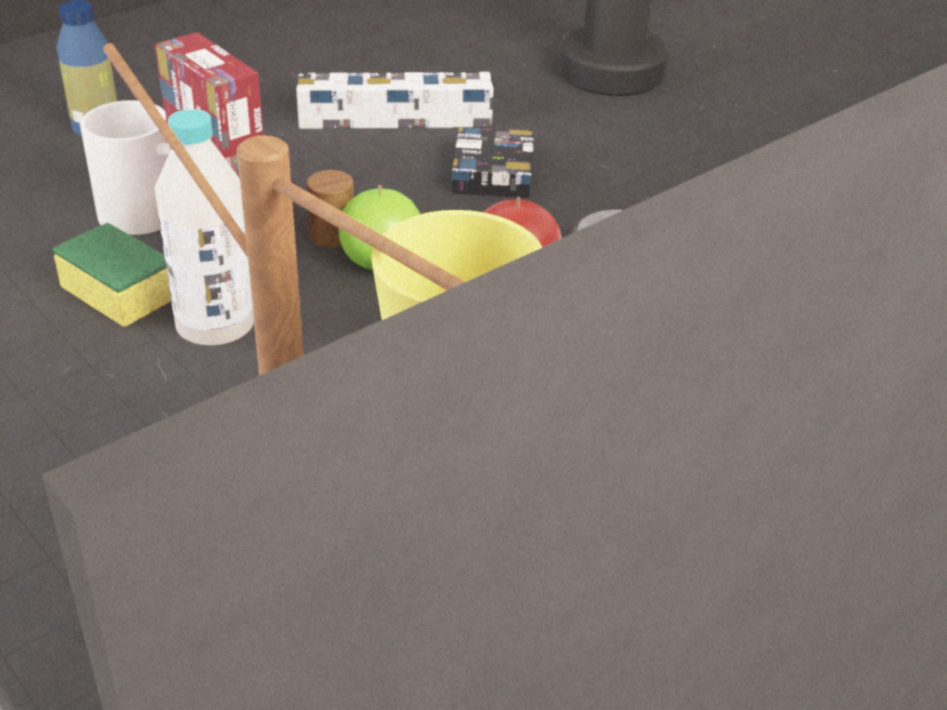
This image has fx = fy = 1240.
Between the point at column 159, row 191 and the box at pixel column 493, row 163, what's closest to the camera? The point at column 159, row 191.
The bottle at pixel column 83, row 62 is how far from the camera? 1201 mm.
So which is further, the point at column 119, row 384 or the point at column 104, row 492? The point at column 119, row 384.
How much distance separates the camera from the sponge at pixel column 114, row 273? 995 mm.
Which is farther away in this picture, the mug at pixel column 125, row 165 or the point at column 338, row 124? The point at column 338, row 124.
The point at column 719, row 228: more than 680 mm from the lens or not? Nope.
